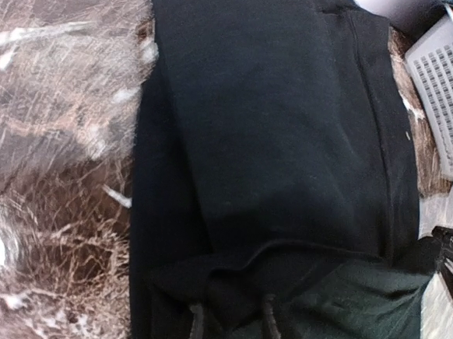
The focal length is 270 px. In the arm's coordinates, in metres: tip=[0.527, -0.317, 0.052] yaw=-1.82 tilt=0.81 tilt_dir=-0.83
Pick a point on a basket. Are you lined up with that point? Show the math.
Basket: at (442, 64)
Where the gripper would land if lowered straight down: (233, 307)
Gap right in the picture ~ 0.296 m
Gap up in the picture ~ 0.212 m
Picture right, in the arm's axes = (cos(yaw), sin(yaw)) = (cos(-1.82), sin(-1.82)) = (-0.247, -0.969)
Picture up, in the arm's axes = (-sin(yaw), cos(yaw)) = (0.969, -0.247)
Move = gap right * picture right + gap up * picture up = 0.296 * (-0.247, -0.969) + 0.212 * (0.969, -0.247) = (0.132, -0.339) m
Goal = tip + move = (0.527, -0.317) + (0.132, -0.339) = (0.659, -0.656) m
Distance to move = sqrt(0.132**2 + (-0.339)**2) = 0.364 m
Lined up (within 0.02 m)? 0.364 >= 0.02, so no
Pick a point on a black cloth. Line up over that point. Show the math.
Black cloth: at (275, 166)
Where the gripper would land if lowered straight down: (233, 307)
Gap right in the picture ~ 0.030 m
Gap up in the picture ~ 0.061 m
Picture right, in the arm's axes = (cos(yaw), sin(yaw)) = (cos(-1.82), sin(-1.82)) = (-0.247, -0.969)
Picture up, in the arm's axes = (-sin(yaw), cos(yaw)) = (0.969, -0.247)
Move = gap right * picture right + gap up * picture up = 0.030 * (-0.247, -0.969) + 0.061 * (0.969, -0.247) = (0.052, -0.044) m
Goal = tip + move = (0.527, -0.317) + (0.052, -0.044) = (0.579, -0.361) m
Distance to move = sqrt(0.052**2 + (-0.044)**2) = 0.068 m
Lined up already (within 0.02 m)? 0.068 >= 0.02, so no
